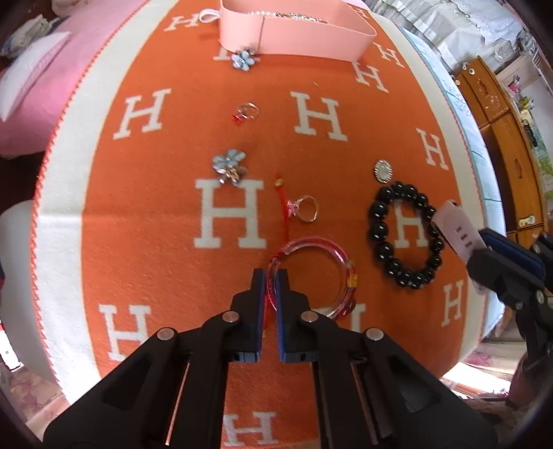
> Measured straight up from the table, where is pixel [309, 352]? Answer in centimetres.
6.4 cm.
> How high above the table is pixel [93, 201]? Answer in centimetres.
0.0 cm.
